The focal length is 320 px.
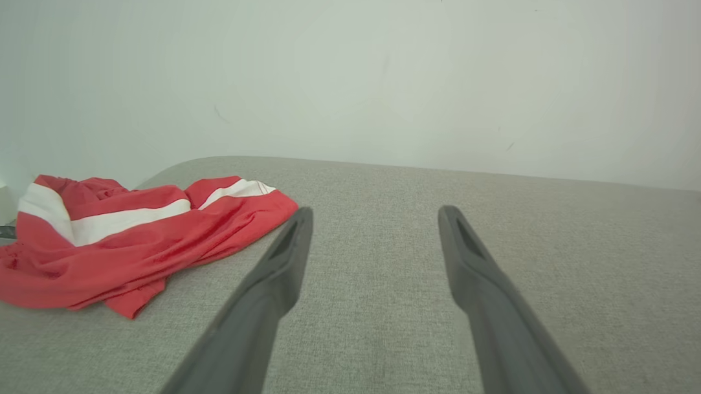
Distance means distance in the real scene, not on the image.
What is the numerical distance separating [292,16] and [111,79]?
383 mm

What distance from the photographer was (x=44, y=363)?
0.201 meters

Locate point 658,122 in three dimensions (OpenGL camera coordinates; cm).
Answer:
(61.6, 15.1, -56.4)

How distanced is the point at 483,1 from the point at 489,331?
609mm

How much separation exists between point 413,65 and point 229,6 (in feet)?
1.106

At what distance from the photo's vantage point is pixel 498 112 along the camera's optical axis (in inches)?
23.21

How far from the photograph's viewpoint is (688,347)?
0.638 feet

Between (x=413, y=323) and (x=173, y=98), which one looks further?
(x=173, y=98)

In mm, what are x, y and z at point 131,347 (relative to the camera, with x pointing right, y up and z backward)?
(-146, -101, -210)

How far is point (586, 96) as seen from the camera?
56.1cm

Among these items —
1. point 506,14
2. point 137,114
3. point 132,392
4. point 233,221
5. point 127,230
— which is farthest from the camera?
point 137,114

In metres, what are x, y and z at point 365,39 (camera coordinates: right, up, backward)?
(0.028, 0.279, -0.558)

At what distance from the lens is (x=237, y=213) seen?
33.0 cm

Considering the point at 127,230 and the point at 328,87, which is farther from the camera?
the point at 328,87

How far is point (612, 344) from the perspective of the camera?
200 millimetres

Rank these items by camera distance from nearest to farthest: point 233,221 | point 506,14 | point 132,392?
point 132,392 < point 233,221 < point 506,14

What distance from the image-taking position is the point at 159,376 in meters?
0.193

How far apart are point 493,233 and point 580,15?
0.478 meters

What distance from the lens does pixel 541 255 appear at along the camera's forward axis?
0.277 m

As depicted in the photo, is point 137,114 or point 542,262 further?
point 137,114

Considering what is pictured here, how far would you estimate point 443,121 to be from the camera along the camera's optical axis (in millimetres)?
606

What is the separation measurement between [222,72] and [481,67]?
48.0cm

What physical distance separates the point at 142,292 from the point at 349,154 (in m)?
0.470
